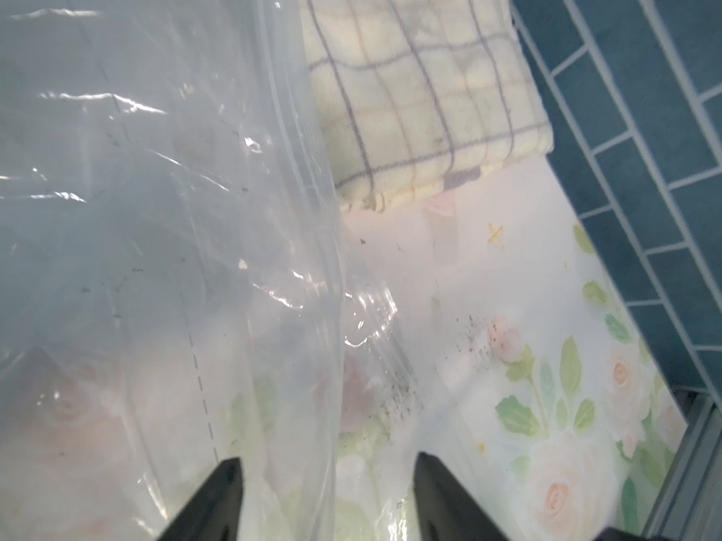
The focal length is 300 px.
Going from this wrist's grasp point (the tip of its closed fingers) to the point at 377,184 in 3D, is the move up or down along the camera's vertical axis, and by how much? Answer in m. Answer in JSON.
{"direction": "up", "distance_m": 0.105}

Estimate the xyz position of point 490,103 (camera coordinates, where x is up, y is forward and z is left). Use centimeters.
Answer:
(11.6, 24.6, -9.4)

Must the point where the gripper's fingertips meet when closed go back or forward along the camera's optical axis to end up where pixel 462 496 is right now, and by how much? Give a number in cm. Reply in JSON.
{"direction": "back", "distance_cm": 1.7}

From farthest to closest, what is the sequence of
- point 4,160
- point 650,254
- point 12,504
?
point 650,254, point 4,160, point 12,504

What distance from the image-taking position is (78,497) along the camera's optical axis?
0.13 meters

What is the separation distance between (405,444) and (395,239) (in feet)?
0.47

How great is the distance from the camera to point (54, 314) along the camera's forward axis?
5.52 inches

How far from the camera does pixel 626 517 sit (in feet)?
1.04

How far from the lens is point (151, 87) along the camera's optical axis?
182 mm

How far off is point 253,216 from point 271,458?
0.14 metres

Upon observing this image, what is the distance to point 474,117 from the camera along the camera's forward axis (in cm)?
23.6

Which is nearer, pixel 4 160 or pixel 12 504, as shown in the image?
pixel 12 504

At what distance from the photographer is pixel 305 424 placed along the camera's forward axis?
187 mm

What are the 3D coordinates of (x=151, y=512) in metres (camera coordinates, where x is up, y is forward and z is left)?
(-0.120, 0.142, 0.112)

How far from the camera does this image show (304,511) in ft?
0.58

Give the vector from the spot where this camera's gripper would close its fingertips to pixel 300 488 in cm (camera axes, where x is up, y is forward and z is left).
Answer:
(-7.1, 8.7, 2.8)

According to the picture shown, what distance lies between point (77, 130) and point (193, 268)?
9.5 centimetres

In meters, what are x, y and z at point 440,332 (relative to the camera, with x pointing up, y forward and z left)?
(-0.048, 0.252, -0.063)

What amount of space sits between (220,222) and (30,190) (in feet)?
0.31

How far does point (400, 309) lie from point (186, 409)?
157 mm

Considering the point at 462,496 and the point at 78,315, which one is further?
the point at 78,315

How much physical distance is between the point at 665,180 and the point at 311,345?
0.39 meters

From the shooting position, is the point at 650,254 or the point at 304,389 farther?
the point at 650,254

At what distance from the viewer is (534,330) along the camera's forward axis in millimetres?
302

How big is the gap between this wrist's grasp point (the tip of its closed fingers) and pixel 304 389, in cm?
10.5

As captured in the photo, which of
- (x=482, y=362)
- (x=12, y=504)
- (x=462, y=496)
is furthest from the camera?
(x=482, y=362)

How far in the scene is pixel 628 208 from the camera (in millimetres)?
375
